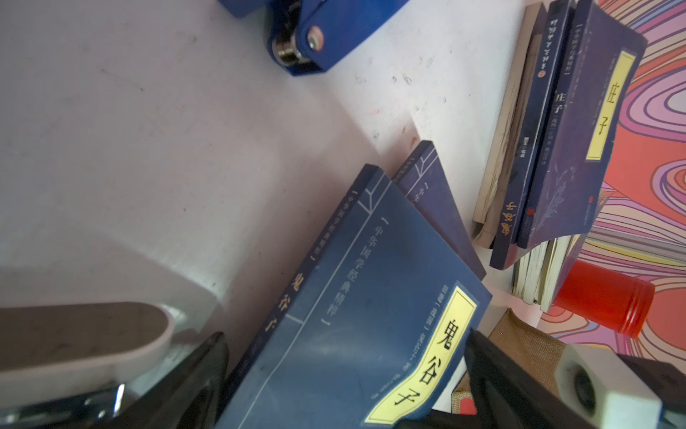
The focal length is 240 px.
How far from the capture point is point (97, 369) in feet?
0.199

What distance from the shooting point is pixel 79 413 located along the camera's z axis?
0.212ft

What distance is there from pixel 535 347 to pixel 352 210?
1.462ft

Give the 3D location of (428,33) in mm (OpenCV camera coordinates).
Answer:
(50, -97, 141)

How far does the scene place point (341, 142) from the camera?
0.395ft

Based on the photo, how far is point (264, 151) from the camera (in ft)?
0.321

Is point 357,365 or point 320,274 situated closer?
point 320,274

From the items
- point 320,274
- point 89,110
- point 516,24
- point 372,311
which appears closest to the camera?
point 89,110

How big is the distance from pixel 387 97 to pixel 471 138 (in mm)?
109

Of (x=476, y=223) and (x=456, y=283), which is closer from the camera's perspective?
(x=456, y=283)

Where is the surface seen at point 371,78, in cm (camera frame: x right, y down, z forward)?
(1.4, -6.3, 12.2)

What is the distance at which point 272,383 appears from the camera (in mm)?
99

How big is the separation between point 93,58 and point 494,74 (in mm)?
249

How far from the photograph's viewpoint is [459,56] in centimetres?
16.5

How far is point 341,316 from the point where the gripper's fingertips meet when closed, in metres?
0.015

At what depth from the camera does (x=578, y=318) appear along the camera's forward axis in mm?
692

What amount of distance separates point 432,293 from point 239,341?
107 millimetres

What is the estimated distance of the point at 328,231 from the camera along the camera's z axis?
10.2cm

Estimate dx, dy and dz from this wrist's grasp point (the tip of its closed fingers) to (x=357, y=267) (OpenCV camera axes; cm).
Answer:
(0.6, -2.7, 1.3)

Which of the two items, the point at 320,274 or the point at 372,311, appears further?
the point at 372,311

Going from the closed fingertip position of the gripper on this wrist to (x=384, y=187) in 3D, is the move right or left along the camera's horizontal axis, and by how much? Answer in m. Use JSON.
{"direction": "right", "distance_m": 0.018}

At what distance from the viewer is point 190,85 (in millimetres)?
78

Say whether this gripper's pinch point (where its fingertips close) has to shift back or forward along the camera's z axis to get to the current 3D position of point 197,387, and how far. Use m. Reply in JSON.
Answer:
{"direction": "back", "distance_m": 0.017}

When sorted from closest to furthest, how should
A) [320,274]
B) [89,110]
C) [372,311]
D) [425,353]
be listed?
[89,110]
[320,274]
[372,311]
[425,353]

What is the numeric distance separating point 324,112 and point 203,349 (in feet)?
0.328

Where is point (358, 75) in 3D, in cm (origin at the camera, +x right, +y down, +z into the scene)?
(0.7, -6.2, 11.8)

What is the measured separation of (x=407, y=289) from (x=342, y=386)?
0.184 ft
